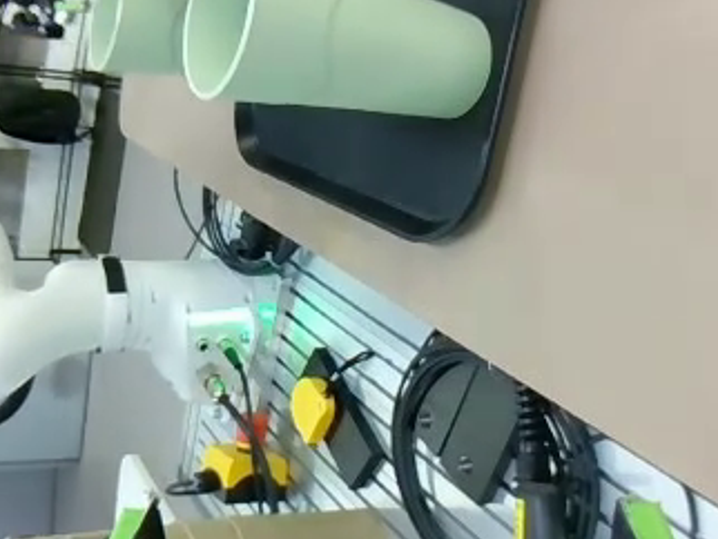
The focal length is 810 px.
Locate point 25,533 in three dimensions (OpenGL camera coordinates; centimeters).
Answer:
(-211.5, -165.2, -462.5)

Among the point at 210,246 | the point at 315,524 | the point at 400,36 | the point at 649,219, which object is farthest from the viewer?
the point at 210,246

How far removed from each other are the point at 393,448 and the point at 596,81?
17.27 inches

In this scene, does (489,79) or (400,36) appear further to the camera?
(489,79)

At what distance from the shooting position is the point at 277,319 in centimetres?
95.7

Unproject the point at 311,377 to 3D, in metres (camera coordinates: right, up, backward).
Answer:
(-0.052, -0.116, -0.862)

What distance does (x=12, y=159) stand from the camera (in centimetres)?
397.6

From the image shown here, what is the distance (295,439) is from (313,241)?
0.367 meters

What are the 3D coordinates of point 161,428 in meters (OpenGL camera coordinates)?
(-0.860, -0.689, -3.399)

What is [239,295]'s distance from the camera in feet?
3.203

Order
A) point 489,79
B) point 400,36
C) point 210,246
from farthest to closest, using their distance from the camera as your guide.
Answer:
point 210,246, point 489,79, point 400,36

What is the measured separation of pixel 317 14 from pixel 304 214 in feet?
0.875

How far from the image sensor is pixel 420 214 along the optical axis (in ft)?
1.677

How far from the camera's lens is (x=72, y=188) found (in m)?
4.160

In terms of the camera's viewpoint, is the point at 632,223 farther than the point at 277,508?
No

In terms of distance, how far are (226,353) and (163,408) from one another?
255.3 cm

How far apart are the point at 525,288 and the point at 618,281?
6.4 centimetres

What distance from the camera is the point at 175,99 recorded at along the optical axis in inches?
34.92

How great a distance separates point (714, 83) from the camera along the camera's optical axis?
1.100ft

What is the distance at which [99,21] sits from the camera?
0.585m

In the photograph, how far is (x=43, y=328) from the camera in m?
0.859

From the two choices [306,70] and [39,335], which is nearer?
[306,70]

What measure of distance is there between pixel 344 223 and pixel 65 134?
3.626 meters
